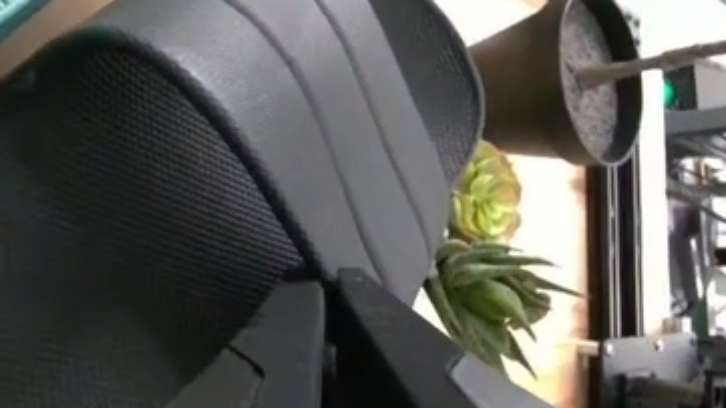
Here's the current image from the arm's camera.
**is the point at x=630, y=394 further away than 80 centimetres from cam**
nope

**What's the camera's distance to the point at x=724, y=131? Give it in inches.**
65.3 inches

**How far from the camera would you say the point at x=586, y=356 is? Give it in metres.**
0.620 metres

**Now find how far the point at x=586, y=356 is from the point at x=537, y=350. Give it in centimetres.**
8.3 centimetres

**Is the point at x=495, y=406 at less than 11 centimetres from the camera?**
yep

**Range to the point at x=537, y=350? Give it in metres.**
0.563 metres

